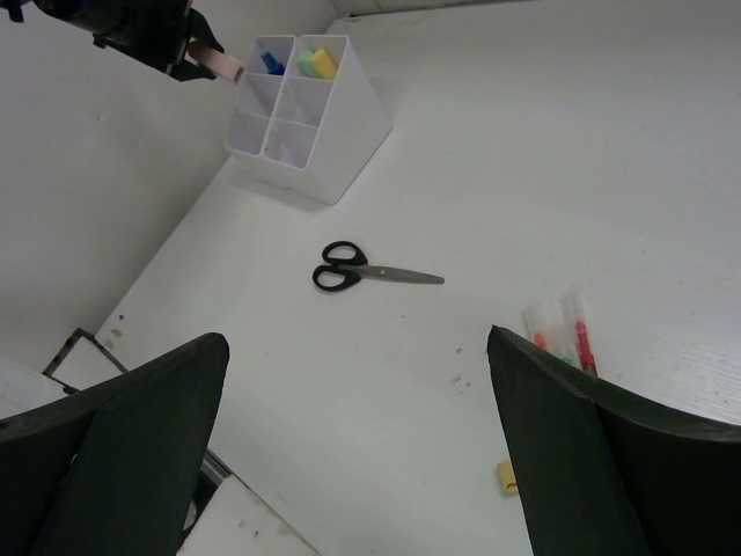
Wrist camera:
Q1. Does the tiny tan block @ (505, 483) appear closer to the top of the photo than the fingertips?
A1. no

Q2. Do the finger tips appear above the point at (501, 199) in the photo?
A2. no

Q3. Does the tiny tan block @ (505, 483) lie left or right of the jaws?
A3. right

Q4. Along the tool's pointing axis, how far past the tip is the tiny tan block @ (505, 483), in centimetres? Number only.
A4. 1.9

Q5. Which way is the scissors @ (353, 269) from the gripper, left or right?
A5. left

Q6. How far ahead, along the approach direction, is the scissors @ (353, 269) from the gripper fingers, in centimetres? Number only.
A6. 25.8

